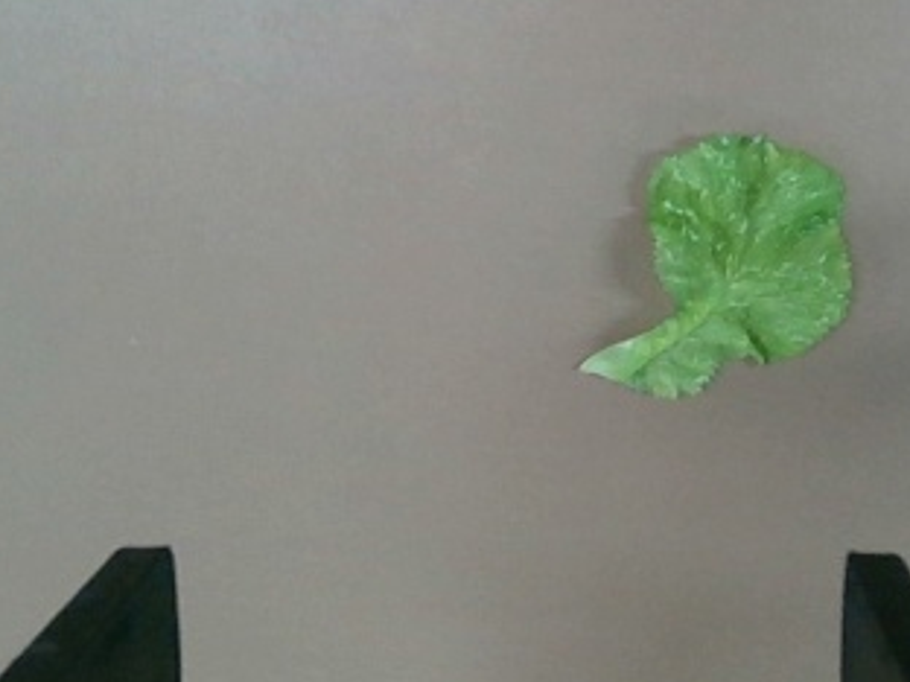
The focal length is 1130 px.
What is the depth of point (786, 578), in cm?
64.6
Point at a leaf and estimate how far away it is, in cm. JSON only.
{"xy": [742, 208], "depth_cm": 60.9}
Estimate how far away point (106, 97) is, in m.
0.605
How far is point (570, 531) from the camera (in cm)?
63.9
